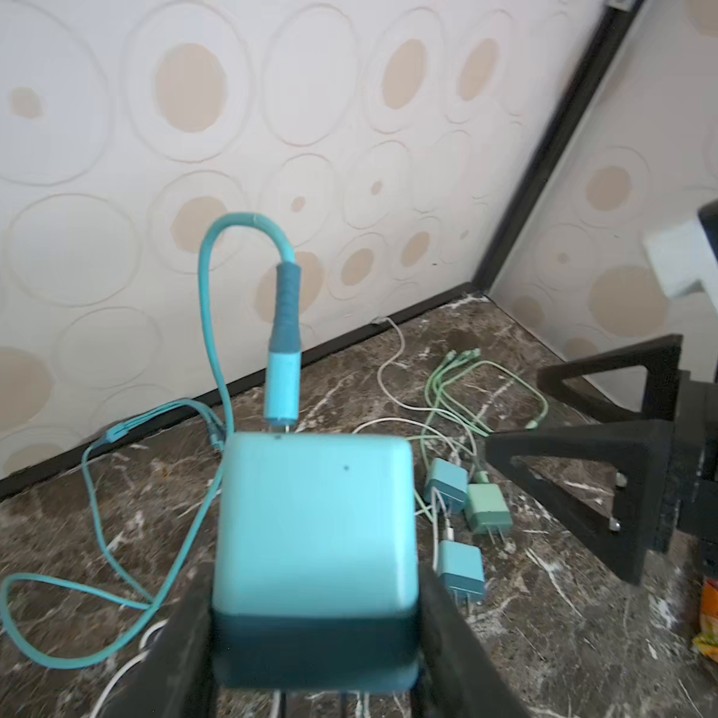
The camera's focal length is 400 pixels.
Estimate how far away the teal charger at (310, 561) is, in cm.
7.8
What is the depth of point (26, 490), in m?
0.432
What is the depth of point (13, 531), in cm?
39.4
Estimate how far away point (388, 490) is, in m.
0.081
